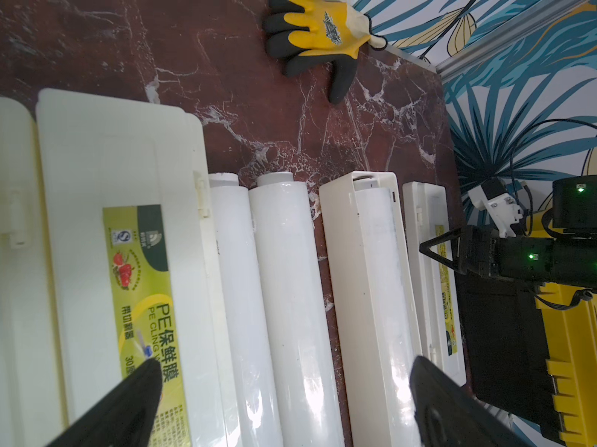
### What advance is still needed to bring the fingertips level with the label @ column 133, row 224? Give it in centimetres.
About 7.0 centimetres

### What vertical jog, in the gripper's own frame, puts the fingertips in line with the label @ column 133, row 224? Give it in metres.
0.021 metres up

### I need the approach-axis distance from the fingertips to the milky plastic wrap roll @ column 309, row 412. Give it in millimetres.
About 78 millimetres

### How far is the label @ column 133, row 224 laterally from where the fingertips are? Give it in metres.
0.088 metres to the left

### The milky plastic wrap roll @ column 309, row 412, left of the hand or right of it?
Right

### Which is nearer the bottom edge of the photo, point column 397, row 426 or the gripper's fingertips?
Point column 397, row 426

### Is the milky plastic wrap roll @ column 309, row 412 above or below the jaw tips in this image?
Below

